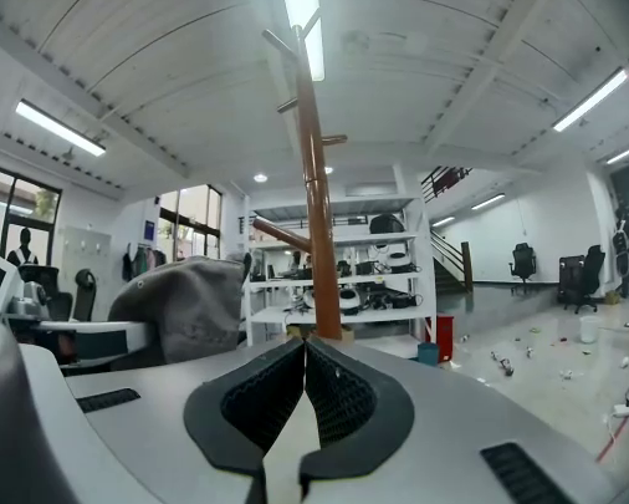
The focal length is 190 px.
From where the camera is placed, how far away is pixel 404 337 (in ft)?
7.156

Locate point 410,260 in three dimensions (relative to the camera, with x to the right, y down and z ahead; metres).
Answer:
(1.113, 0.104, 2.064)

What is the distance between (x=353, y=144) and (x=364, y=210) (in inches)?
40.00

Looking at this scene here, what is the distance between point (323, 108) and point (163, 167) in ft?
7.752

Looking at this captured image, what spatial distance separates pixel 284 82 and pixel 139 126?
182.9 cm

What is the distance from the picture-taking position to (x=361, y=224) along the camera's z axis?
850.5cm

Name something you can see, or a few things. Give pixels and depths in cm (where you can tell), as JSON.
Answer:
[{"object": "stand", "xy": [320, 230], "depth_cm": 23.6}, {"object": "cap", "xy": [187, 305]}]

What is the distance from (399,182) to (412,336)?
2066 millimetres

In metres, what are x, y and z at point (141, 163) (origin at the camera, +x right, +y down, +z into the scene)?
(-2.732, -1.402, 2.105)

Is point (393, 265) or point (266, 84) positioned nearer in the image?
point (266, 84)

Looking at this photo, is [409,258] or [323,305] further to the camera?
[409,258]

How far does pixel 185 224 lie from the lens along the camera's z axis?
518.7cm

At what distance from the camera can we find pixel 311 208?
9.57 inches

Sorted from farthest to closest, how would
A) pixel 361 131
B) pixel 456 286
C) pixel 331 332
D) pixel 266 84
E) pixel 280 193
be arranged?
1. pixel 280 193
2. pixel 456 286
3. pixel 361 131
4. pixel 266 84
5. pixel 331 332

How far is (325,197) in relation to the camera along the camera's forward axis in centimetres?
24.6

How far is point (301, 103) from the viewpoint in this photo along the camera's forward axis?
0.879 ft

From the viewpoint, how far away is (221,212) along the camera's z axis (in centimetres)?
724.9

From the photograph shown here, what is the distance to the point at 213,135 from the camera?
1.955 m
